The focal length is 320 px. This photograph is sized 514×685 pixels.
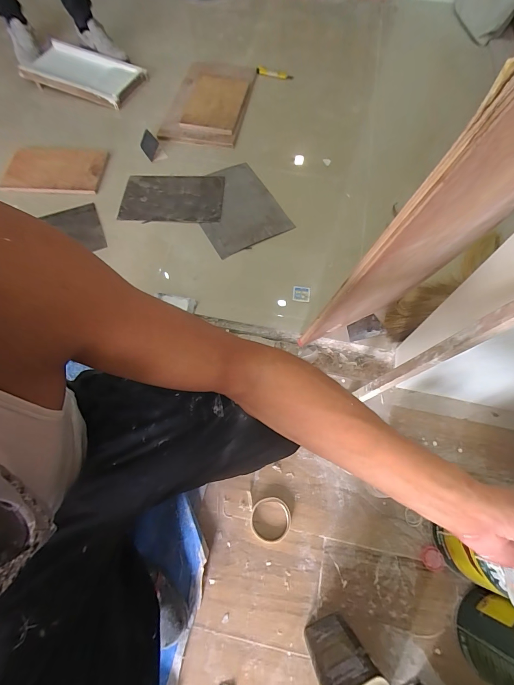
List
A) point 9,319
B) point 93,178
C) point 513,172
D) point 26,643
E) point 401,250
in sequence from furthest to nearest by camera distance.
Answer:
1. point 93,178
2. point 401,250
3. point 513,172
4. point 26,643
5. point 9,319

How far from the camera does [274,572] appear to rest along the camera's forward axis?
2.177 ft

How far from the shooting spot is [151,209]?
102.8cm

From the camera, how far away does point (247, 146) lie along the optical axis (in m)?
1.156

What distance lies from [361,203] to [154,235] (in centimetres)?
72.2

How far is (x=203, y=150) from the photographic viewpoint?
1.148 meters

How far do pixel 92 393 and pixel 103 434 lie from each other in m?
0.078

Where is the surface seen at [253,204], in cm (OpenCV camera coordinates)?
(-1.1, -45.0, 104.9)

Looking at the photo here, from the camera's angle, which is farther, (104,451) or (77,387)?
(77,387)

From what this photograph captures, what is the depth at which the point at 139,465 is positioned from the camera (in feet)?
1.294

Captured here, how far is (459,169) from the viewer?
0.288 metres

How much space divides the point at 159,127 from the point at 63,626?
134.3 cm

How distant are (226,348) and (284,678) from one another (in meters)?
0.687

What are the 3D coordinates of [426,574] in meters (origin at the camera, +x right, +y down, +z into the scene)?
(0.354, 0.485, 0.671)

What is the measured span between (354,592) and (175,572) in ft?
1.199

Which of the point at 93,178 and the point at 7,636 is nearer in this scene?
the point at 7,636

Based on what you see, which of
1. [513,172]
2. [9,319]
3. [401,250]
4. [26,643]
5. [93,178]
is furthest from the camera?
[93,178]

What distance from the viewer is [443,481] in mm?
307

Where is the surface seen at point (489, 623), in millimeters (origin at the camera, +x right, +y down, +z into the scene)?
(405, 489, 558)

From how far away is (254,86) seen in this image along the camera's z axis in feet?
4.252

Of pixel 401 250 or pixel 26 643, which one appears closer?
pixel 26 643

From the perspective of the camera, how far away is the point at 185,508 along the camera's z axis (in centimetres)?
69.0

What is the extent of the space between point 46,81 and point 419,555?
6.367 feet
